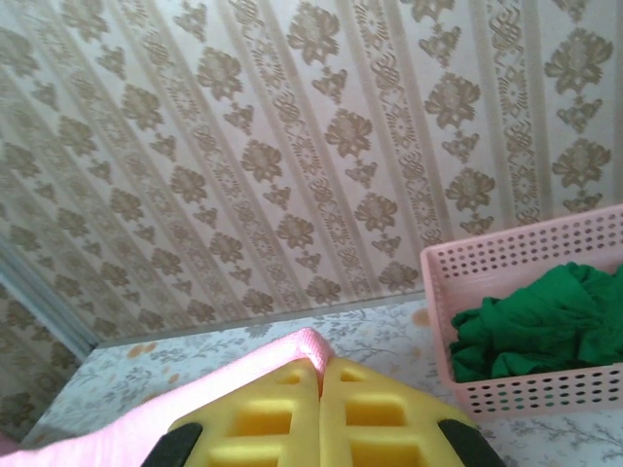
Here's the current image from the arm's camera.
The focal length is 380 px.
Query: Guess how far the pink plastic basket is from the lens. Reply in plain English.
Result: That's 61.0 centimetres.
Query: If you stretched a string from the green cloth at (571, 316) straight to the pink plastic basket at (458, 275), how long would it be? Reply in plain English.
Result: Approximately 20.4 centimetres.
